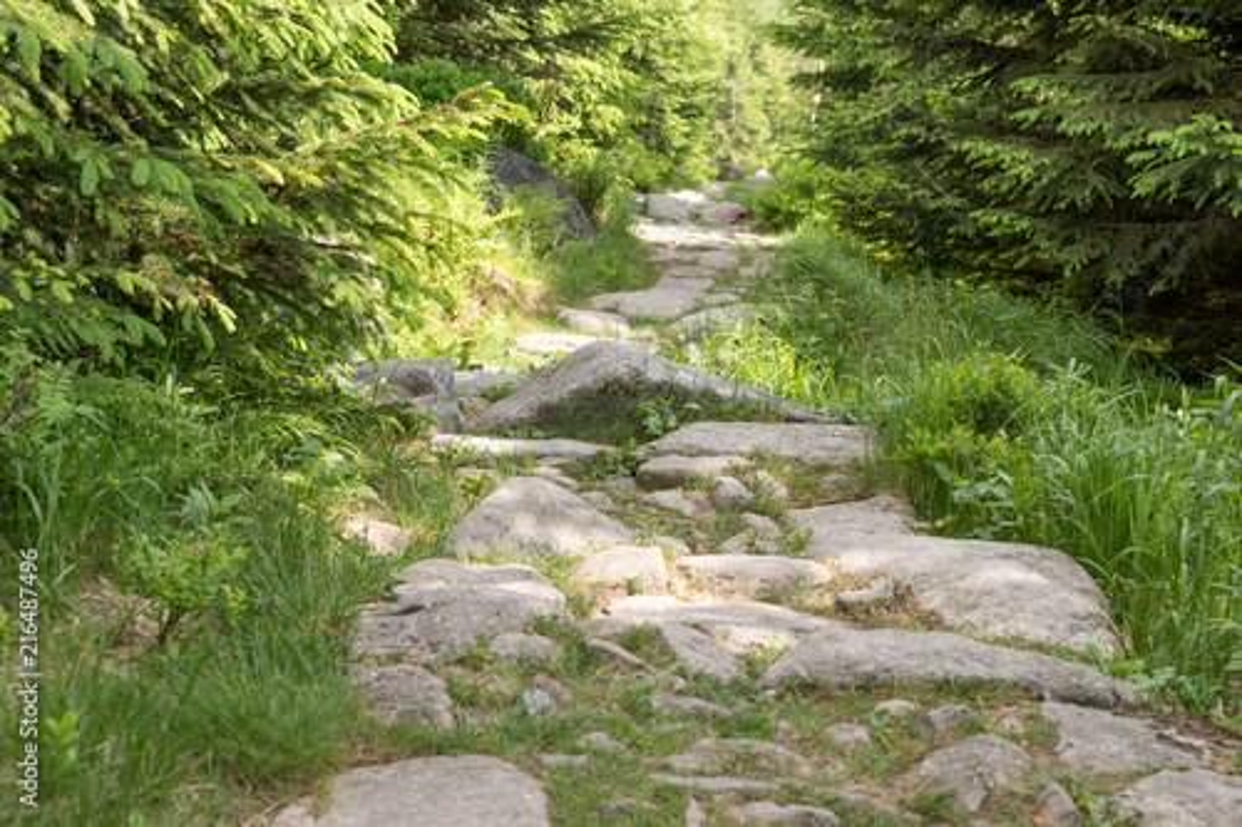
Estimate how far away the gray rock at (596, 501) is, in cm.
416.8
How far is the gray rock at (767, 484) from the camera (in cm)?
425.8
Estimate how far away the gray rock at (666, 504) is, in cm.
421.5
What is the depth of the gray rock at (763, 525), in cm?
398.0
